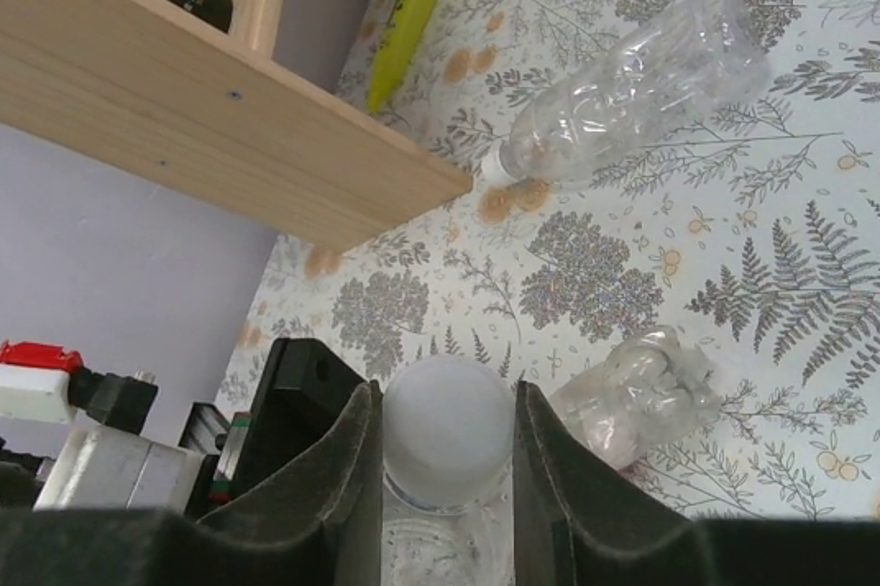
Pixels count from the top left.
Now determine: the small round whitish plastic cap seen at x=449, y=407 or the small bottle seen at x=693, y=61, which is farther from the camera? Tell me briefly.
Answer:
The farther one is the small bottle.
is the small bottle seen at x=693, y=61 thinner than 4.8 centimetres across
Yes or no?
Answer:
No.
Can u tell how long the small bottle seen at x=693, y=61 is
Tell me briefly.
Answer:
Probably 20.4 centimetres.
